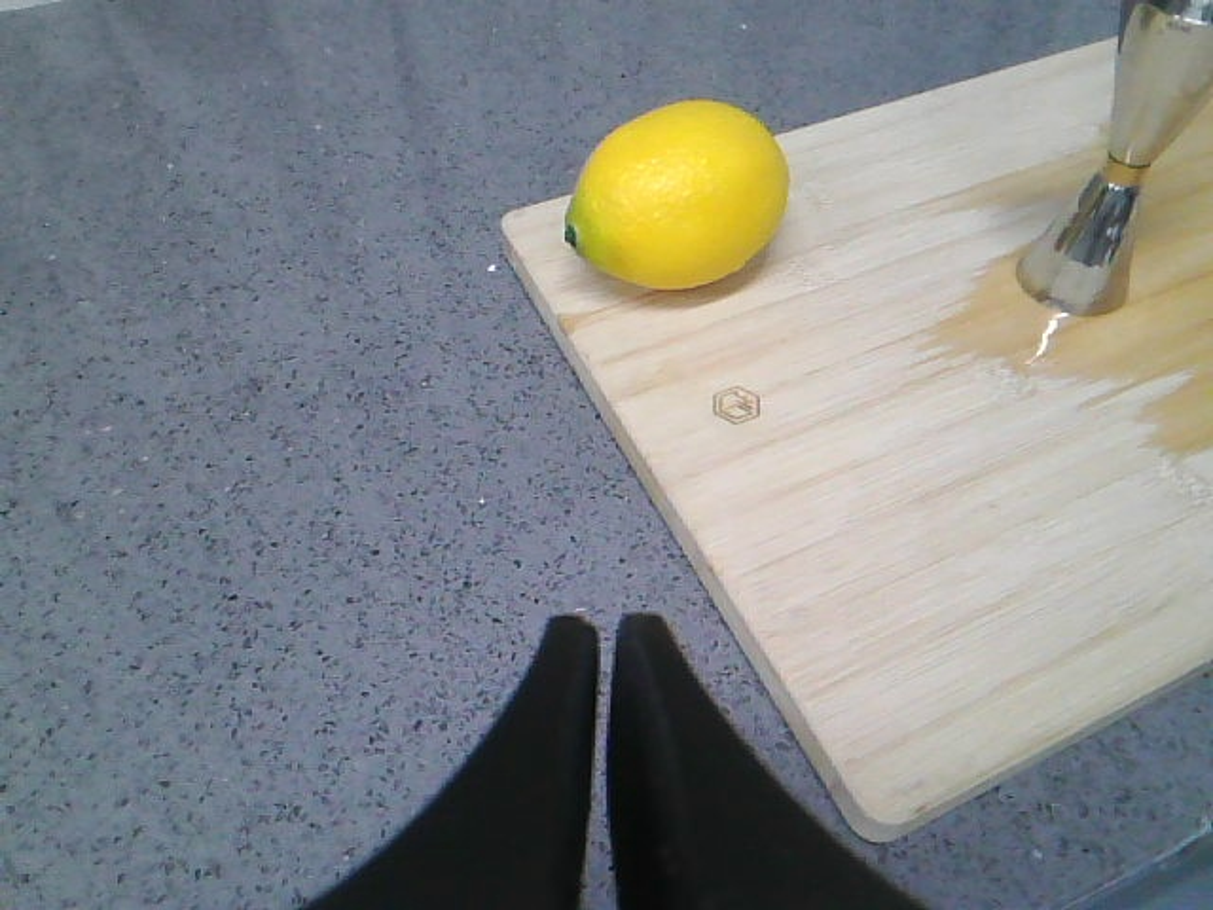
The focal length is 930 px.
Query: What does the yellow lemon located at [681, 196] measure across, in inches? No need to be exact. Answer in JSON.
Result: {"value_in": 3}
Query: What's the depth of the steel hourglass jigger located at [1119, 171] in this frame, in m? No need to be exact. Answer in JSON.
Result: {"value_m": 0.33}
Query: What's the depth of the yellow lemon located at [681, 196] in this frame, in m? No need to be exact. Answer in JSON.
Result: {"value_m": 0.32}
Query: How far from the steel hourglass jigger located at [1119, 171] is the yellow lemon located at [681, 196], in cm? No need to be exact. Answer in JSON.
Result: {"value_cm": 15}
